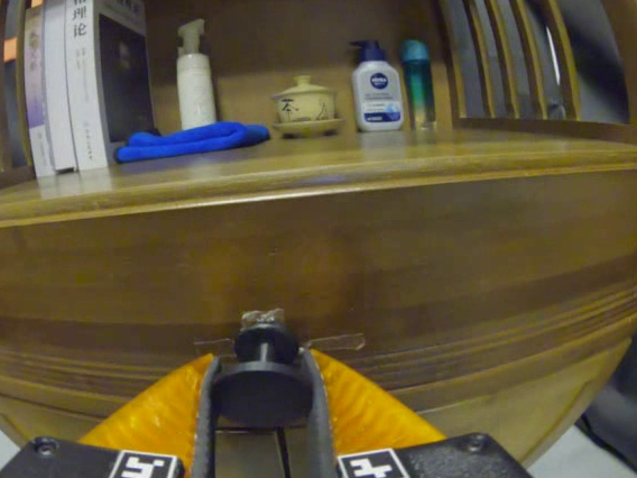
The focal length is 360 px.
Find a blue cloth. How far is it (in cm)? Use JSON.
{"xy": [195, 139], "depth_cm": 34.2}
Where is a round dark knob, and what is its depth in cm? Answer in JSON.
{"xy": [264, 380], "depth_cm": 10.9}
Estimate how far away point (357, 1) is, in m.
0.41
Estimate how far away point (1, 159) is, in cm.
29.3
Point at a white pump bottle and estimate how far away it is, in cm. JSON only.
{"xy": [195, 81], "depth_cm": 41.5}
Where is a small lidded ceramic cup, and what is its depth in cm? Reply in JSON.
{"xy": [304, 104], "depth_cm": 39.1}
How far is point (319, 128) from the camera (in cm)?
40.0
